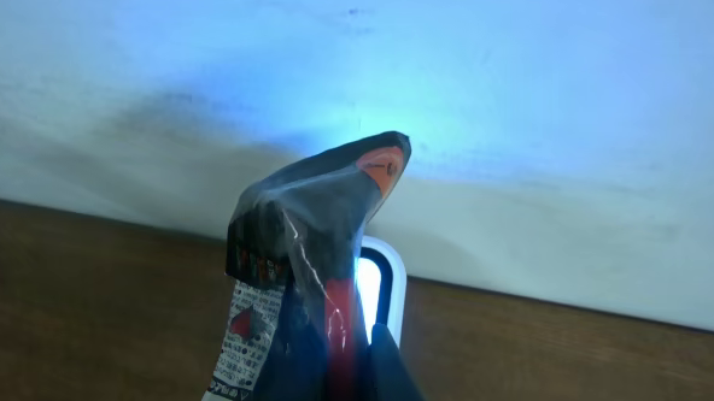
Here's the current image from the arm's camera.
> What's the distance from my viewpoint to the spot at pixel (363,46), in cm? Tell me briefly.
17.5 cm or so.
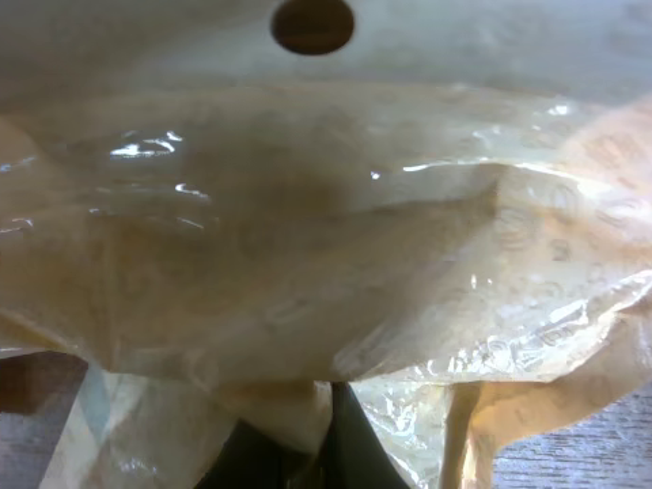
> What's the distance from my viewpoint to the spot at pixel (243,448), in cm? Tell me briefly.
6.4 cm or so.
